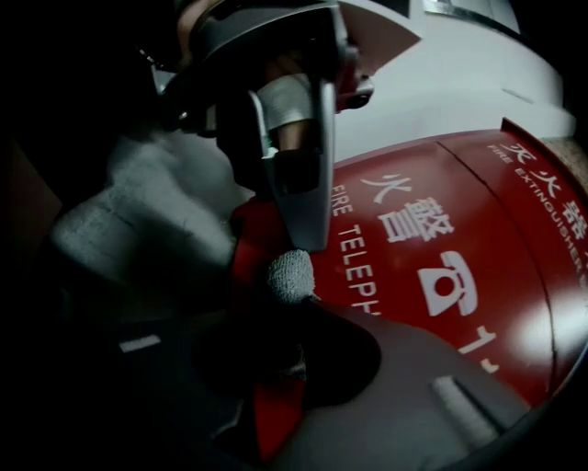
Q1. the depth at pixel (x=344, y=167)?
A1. Approx. 17.3 cm.

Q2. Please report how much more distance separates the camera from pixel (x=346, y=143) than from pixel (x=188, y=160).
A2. Approx. 19.9 cm.

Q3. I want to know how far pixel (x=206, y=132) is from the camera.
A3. Approx. 7.0 cm.

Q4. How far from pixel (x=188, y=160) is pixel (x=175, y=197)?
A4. Approx. 7.2 cm.

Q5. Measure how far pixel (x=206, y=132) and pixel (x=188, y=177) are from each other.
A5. Approx. 14.7 cm.

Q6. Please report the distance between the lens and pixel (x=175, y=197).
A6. Approx. 15.0 cm.

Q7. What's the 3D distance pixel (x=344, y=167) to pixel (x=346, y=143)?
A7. Approx. 29.0 cm.

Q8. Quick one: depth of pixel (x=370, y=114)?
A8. Approx. 31.4 cm.

